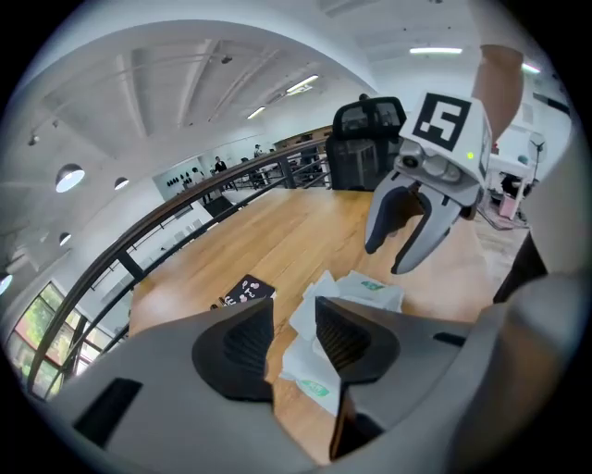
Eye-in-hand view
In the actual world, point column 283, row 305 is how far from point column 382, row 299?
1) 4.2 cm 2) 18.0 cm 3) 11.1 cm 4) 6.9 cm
2
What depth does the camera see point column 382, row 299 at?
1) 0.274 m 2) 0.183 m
2
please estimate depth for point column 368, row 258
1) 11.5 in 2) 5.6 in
1
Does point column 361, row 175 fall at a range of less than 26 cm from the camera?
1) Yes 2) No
2
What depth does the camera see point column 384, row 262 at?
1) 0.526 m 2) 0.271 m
2
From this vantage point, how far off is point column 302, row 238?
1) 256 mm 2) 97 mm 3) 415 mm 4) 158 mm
3
